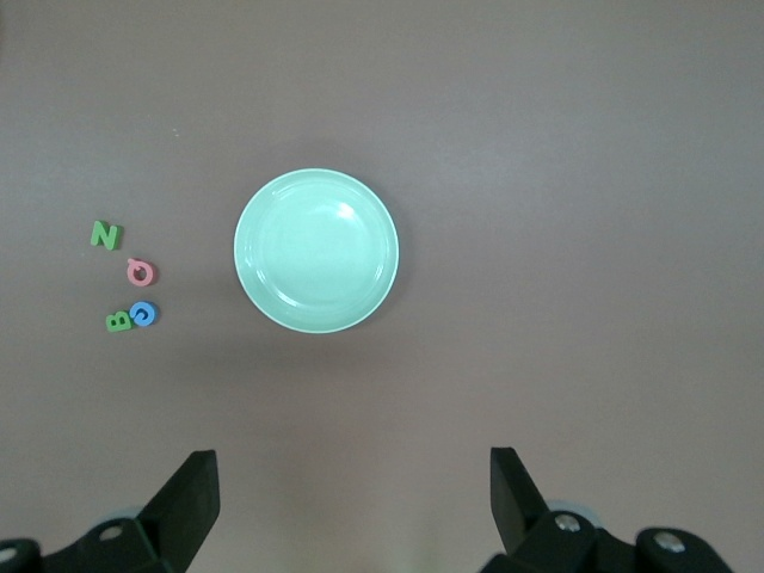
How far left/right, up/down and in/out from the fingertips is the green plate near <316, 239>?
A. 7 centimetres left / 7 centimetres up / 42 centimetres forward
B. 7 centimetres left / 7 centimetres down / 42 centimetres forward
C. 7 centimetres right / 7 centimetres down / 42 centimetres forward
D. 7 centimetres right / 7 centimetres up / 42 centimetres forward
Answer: A
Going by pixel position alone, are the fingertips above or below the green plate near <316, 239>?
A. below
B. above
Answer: A
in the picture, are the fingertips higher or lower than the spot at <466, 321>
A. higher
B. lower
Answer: B
